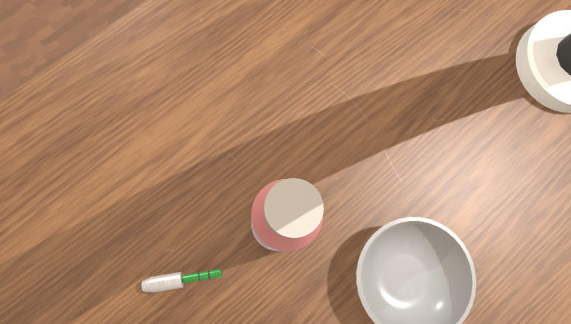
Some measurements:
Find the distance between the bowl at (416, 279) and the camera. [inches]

13.4 in.

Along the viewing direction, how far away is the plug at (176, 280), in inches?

12.6 in.

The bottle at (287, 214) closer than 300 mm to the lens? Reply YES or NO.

YES.

